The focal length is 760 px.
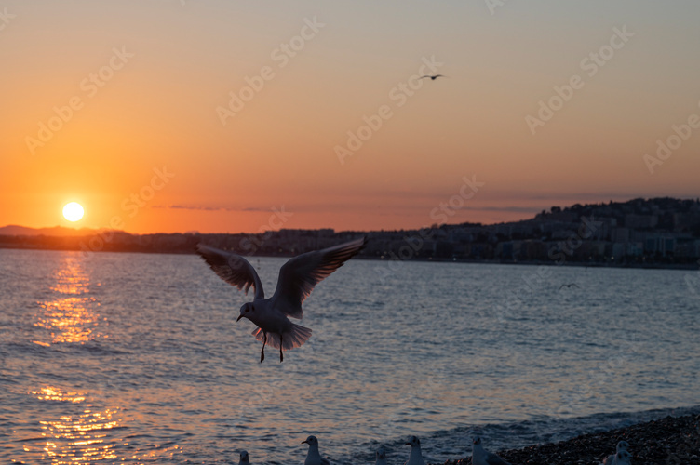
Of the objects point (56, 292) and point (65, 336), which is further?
point (56, 292)

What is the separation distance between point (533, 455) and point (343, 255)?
4486 millimetres

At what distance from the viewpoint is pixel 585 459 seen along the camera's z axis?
10258mm

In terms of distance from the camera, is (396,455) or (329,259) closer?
(329,259)

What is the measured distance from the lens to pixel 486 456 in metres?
9.40

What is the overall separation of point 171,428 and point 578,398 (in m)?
9.59

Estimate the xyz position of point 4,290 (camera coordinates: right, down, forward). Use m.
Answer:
(-27.66, 4.66, 59.71)

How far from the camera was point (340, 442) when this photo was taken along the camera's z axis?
13.1 metres

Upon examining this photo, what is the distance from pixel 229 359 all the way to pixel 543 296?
53167 mm

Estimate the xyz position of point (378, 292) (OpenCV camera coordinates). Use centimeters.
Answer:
(266, 569, 7162)

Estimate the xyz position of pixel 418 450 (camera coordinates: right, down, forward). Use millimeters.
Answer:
(825, 2636, 9119)

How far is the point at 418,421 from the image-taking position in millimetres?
14890

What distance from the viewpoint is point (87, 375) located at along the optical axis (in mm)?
20770

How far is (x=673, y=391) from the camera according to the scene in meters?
19.3

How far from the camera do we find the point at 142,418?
14821mm

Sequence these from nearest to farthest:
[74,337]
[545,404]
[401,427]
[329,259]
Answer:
[329,259] → [401,427] → [545,404] → [74,337]

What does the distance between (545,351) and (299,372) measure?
10.9 meters

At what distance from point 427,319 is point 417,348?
14171mm

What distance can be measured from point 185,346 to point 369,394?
11.8m

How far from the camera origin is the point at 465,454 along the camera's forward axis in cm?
1226

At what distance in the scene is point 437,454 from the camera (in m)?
12.4

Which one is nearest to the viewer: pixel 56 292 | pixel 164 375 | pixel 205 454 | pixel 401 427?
pixel 205 454

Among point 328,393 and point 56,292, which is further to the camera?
point 56,292
